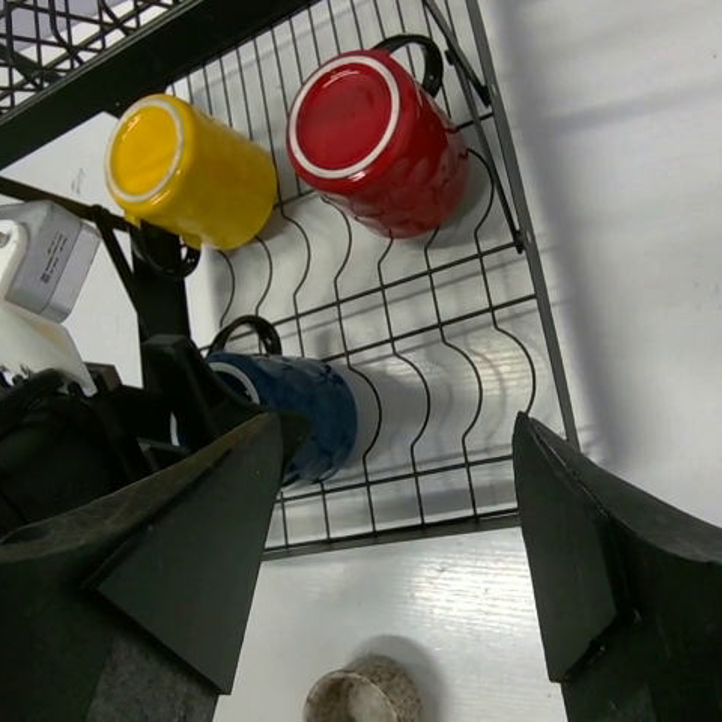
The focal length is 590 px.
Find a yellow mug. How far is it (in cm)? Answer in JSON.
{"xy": [193, 167], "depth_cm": 37.7}
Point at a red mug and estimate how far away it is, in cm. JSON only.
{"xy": [372, 137], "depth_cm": 31.4}
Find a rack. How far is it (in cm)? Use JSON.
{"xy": [524, 316], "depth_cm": 37.8}
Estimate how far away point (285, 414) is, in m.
0.313
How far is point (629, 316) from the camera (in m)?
0.359
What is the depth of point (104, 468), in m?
0.245
